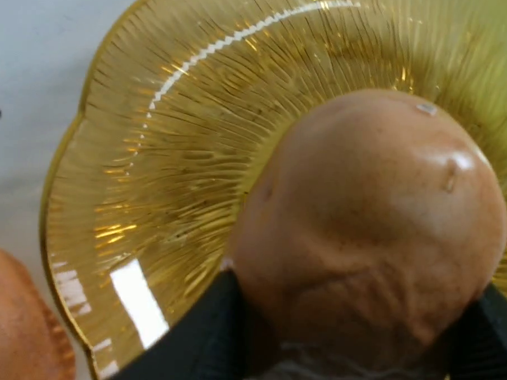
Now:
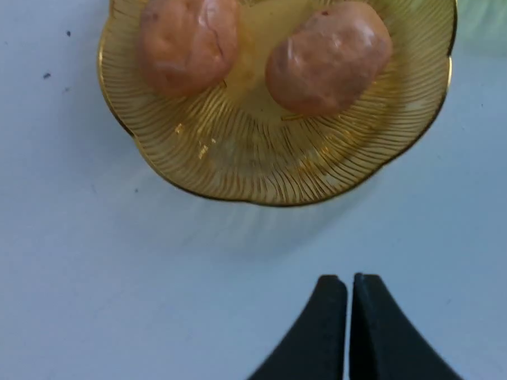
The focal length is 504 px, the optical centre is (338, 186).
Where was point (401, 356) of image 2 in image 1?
on the gripper
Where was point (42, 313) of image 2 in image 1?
out of view
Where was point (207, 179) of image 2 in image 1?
out of view
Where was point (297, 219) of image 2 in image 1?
out of view
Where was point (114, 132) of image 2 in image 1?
hidden
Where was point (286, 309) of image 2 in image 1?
out of view
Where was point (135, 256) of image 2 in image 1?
out of view
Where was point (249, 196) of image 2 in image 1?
out of view
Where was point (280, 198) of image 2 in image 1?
out of view
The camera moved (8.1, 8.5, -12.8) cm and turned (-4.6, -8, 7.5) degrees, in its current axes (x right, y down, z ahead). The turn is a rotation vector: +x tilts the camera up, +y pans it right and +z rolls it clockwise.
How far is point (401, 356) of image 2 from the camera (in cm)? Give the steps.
In image 1: it moves with the camera, so can't triangulate
Depth by eye: about 8.0 cm
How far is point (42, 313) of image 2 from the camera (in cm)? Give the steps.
In image 1: out of view, so can't triangulate
Depth by eye: about 36.1 cm
